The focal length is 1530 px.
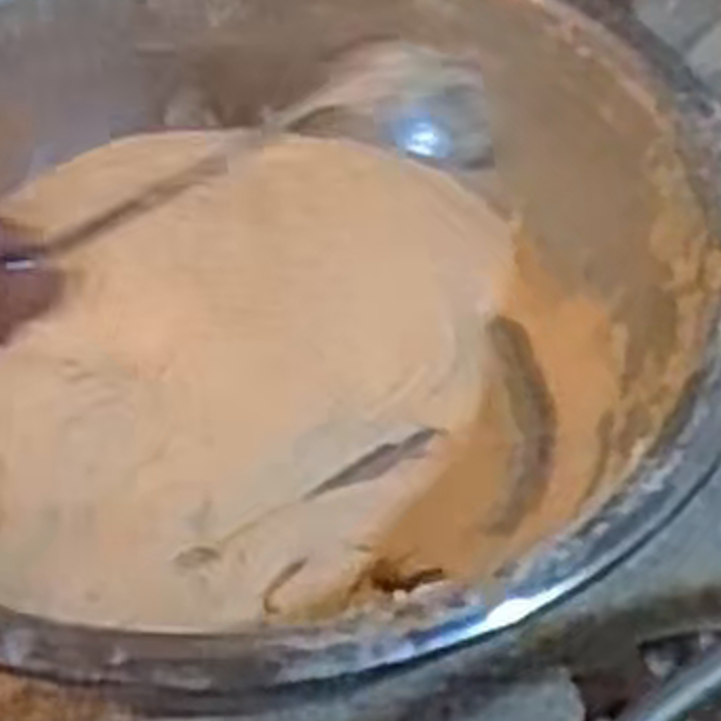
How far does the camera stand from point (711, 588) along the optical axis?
91.4 centimetres

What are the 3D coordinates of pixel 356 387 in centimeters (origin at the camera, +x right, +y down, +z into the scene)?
(-0.3, 1.7, 100.5)

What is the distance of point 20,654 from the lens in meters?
0.683

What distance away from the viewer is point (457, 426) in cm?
98.9

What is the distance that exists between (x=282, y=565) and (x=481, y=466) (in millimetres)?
150

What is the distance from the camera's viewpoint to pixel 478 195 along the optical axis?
1098 mm

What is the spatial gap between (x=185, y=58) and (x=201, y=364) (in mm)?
248

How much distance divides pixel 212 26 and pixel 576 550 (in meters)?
0.543

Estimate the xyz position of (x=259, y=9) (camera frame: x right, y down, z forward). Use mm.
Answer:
(-73, -253, 1088)

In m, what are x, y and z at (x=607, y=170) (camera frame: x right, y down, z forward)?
(0.161, -0.125, 1.014)

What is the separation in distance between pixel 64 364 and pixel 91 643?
12.82 inches

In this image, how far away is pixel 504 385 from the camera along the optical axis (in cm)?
101.1

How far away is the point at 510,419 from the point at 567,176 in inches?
6.91

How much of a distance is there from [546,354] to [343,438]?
0.553 ft

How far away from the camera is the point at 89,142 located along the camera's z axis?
3.625ft

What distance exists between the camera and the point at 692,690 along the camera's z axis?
0.659 metres

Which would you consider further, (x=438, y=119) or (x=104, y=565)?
(x=104, y=565)

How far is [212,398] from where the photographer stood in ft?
3.238

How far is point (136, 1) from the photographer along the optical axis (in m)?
1.089
